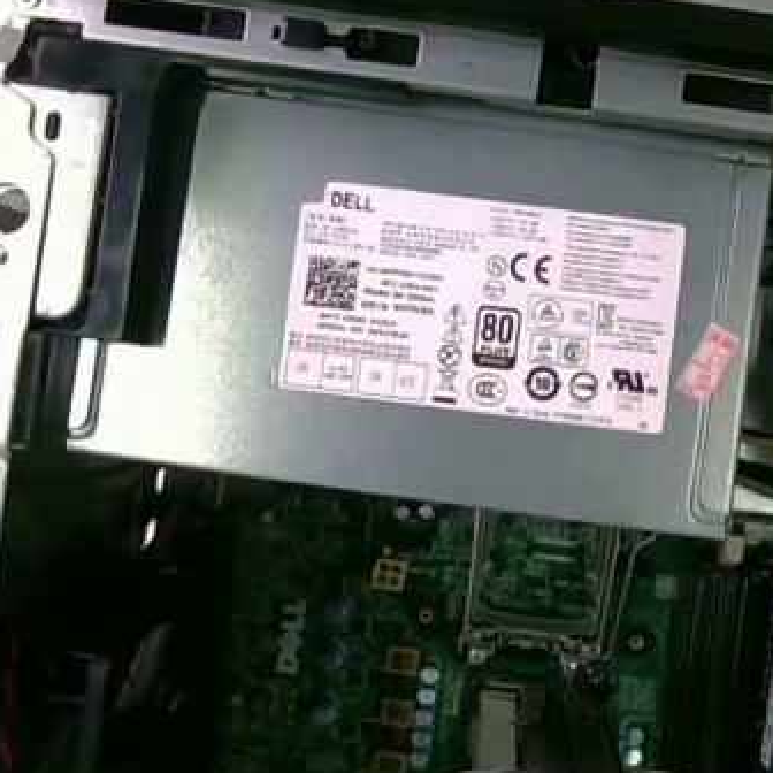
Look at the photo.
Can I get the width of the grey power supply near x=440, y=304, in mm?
79

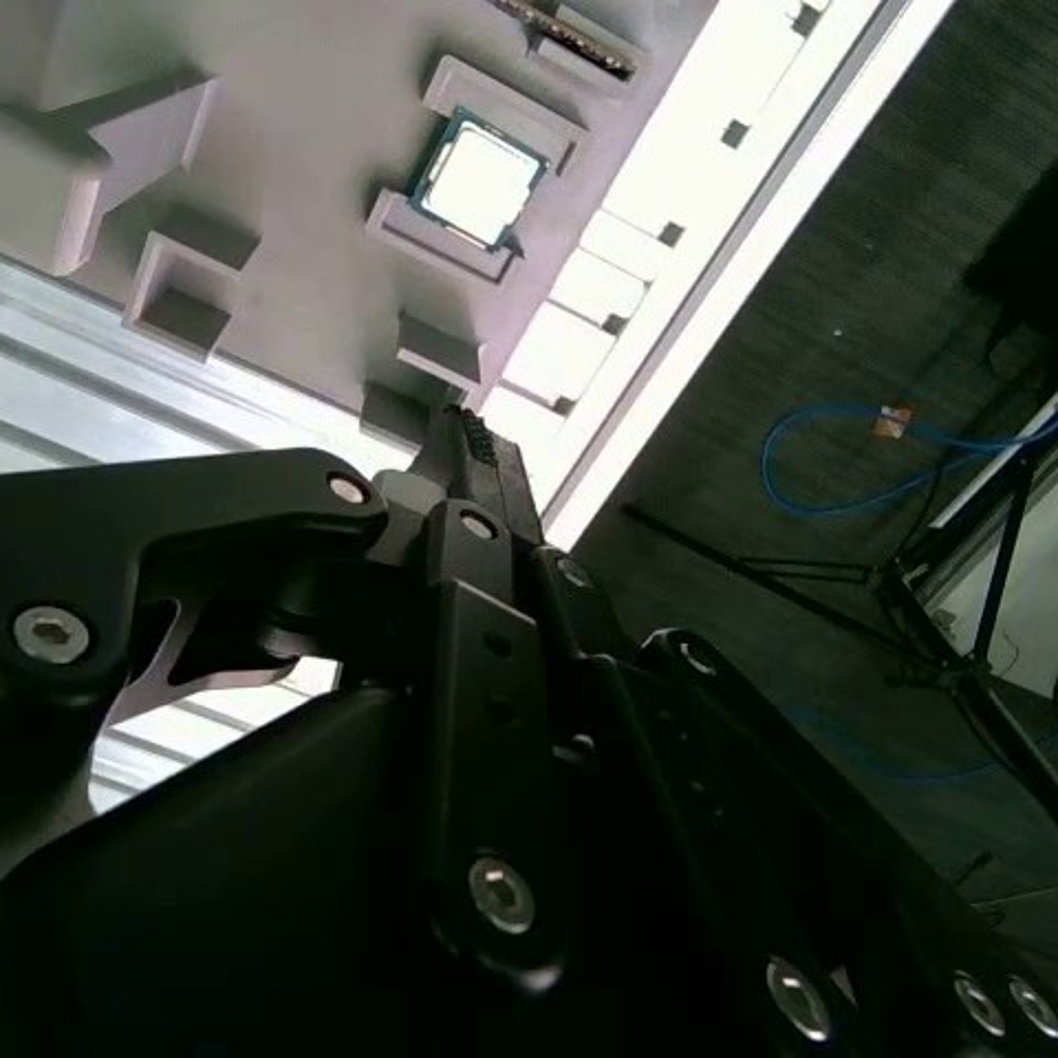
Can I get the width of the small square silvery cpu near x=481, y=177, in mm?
36

